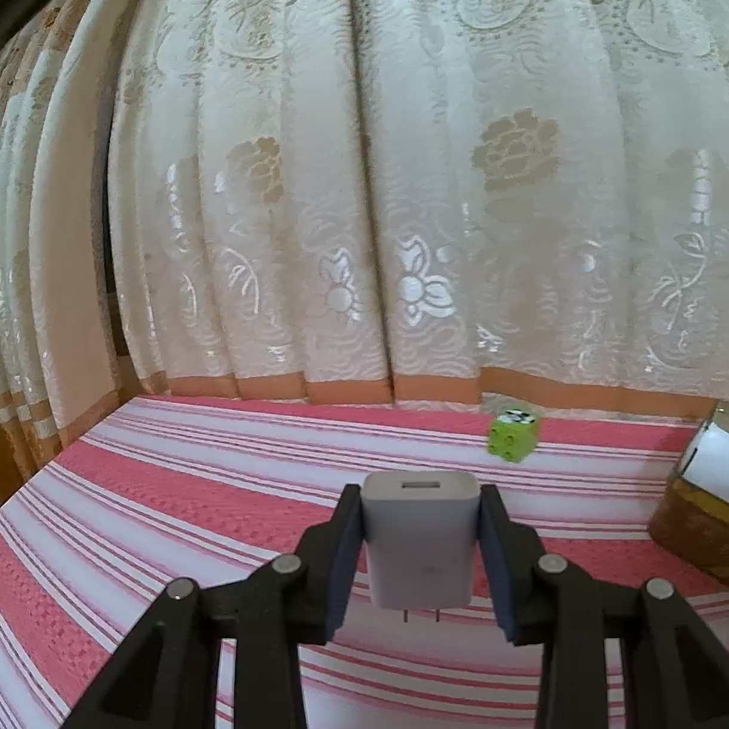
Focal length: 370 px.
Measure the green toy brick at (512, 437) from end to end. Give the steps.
True span ≈ 4.6 cm
Edge pixels: (507, 460), (519, 409)
Apparent span = √((519 − 507)² + (460 − 409)²) = 52 px
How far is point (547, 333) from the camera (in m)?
0.341
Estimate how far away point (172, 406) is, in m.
0.394
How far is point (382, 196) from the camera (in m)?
0.275
